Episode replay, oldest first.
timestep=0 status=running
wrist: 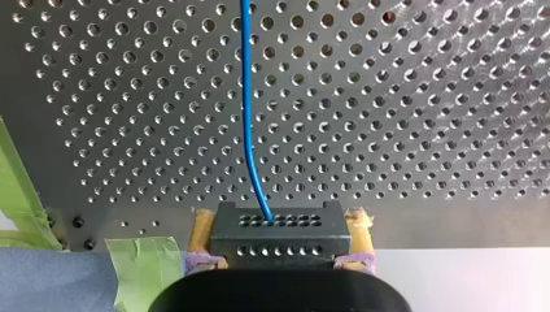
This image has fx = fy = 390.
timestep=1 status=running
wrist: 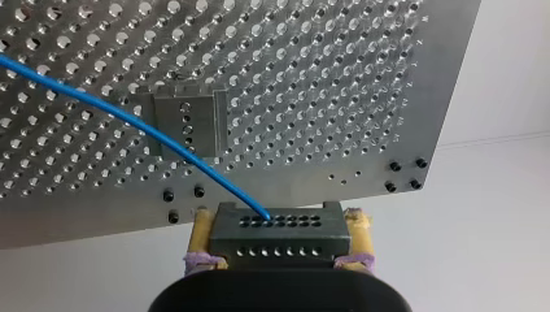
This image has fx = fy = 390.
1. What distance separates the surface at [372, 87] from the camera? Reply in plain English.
Seen from the camera, the surface at [372, 87] lies at a depth of 36.5 cm.
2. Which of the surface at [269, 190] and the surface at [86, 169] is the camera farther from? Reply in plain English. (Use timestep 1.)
Depth comparison of the surface at [269, 190] and the surface at [86, 169]: the farther is the surface at [269, 190].
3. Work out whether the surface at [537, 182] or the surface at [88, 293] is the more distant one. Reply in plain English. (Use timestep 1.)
Out of the surface at [537, 182] and the surface at [88, 293], the one further from the camera is the surface at [537, 182].
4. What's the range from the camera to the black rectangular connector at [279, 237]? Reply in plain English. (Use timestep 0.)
The black rectangular connector at [279, 237] has a depth from the camera of 10.1 cm.
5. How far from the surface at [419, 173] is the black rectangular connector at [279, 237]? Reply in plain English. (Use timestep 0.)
Between the black rectangular connector at [279, 237] and the surface at [419, 173], the distance is 25.7 cm.
